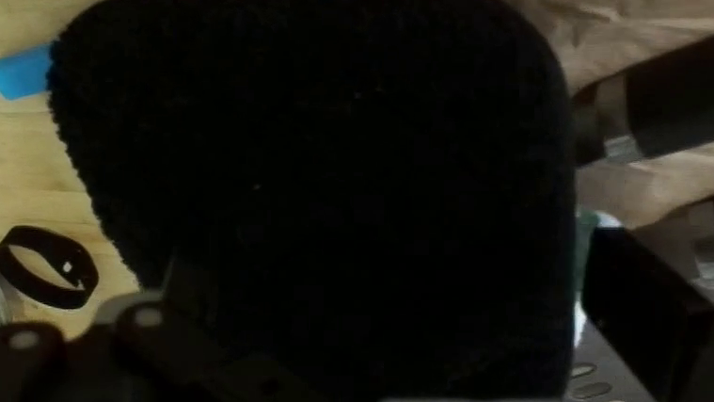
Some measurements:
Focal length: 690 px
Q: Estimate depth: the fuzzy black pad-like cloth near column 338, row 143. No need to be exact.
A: approx. 20 cm
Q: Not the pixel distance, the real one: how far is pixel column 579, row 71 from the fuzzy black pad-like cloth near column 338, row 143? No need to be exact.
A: approx. 7 cm
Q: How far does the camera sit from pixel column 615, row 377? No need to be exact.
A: approx. 28 cm
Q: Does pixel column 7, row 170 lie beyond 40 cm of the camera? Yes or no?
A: no
